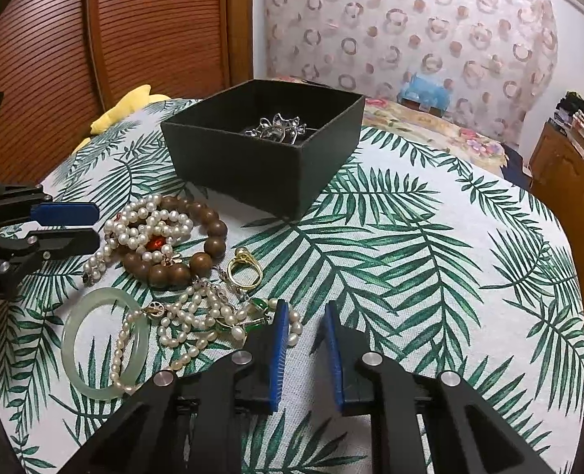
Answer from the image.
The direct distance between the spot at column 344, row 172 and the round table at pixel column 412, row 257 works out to 3.9 inches.
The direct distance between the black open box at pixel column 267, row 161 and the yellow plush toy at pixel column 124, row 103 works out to 27.4 inches.
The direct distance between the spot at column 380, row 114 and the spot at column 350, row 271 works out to 45.1 inches.
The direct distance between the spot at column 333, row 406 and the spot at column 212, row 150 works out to 6.7 inches.
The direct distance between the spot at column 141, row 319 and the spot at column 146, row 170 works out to 6.7 inches.
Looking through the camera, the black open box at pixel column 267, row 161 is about 5.8 inches away.
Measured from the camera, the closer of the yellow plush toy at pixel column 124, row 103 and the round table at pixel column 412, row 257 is the round table.
